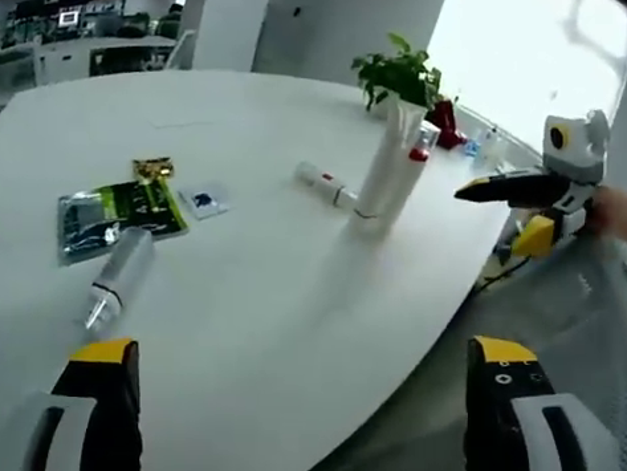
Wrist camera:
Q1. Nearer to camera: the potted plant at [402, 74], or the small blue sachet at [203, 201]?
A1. the small blue sachet

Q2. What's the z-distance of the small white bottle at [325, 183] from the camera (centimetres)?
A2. approx. 42.0 cm

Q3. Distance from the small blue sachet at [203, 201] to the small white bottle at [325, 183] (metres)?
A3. approx. 0.181 m

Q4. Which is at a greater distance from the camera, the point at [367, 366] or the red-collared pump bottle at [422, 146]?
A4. the red-collared pump bottle at [422, 146]

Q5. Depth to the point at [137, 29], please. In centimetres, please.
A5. approx. 185.9 cm

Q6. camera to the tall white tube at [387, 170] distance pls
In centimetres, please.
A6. approx. 32.6 cm

